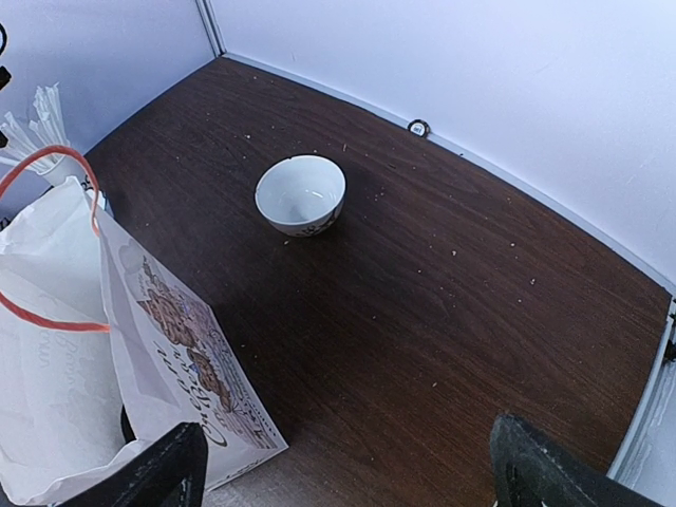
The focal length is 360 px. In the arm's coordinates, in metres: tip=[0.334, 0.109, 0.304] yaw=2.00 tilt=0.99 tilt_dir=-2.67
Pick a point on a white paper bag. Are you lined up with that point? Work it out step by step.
White paper bag: at (165, 361)
Going straight down, the gripper lands at: (369, 452)
Gap right in the picture ≈ -0.126 m
Gap up in the picture ≈ 0.049 m
Picture right, in the arm's axes = (cos(yaw), sin(yaw)) = (cos(2.00), sin(2.00)) = (-0.416, 0.909)
Picture up, in the arm's axes = (-sin(yaw), cos(yaw)) = (-0.909, -0.416)
Move = gap right × picture right + gap up × picture up = -0.126 × (-0.416, 0.909) + 0.049 × (-0.909, -0.416) = (0.008, -0.135) m
Goal = tip + move = (0.334, 0.109) + (0.008, -0.135) = (0.342, -0.026) m
Length of the move = √(0.008² + (-0.135)²) = 0.135 m
Lined up (within 0.02 m)? 0.135 ≥ 0.02, so no
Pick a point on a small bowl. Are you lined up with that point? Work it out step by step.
Small bowl: at (301, 190)
Going straight down, the gripper lands at: (369, 452)
Gap right in the picture ≈ -0.079 m
Gap up in the picture ≈ 0.340 m
Picture right, in the arm's axes = (cos(yaw), sin(yaw)) = (cos(2.00), sin(2.00)) = (-0.416, 0.909)
Picture up, in the arm's axes = (-sin(yaw), cos(yaw)) = (-0.909, -0.416)
Move = gap right × picture right + gap up × picture up = -0.079 × (-0.416, 0.909) + 0.340 × (-0.909, -0.416) = (-0.276, -0.213) m
Goal = tip + move = (0.334, 0.109) + (-0.276, -0.213) = (0.058, -0.104) m
Length of the move = √((-0.276)² + (-0.213)²) = 0.349 m
Lined up (within 0.02 m)? 0.349 ≥ 0.02, so no
